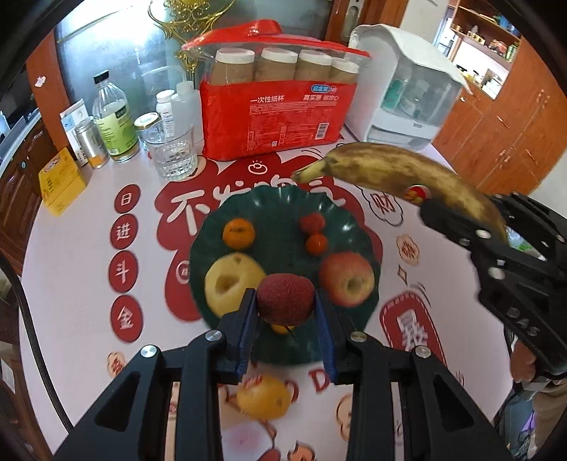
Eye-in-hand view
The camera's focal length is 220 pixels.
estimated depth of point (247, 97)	26.0 cm.
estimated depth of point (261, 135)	33.7 cm.
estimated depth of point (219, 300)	20.1 cm.
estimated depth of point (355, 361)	6.8 cm.
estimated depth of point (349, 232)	30.1 cm.
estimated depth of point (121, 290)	23.1 cm.
